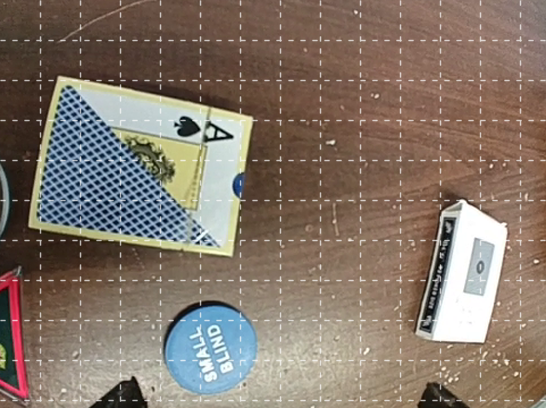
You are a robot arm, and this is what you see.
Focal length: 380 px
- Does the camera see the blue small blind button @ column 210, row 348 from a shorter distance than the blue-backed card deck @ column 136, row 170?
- No.
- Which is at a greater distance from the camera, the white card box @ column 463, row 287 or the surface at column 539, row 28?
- The surface at column 539, row 28, by depth.
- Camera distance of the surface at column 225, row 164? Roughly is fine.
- The depth is 17 centimetres.
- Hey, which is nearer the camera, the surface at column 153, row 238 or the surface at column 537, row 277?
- Closer: the surface at column 153, row 238
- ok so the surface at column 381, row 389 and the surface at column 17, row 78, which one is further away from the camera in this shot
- The surface at column 381, row 389 is the farther one.
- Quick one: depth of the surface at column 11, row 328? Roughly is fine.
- 14 centimetres from the camera.
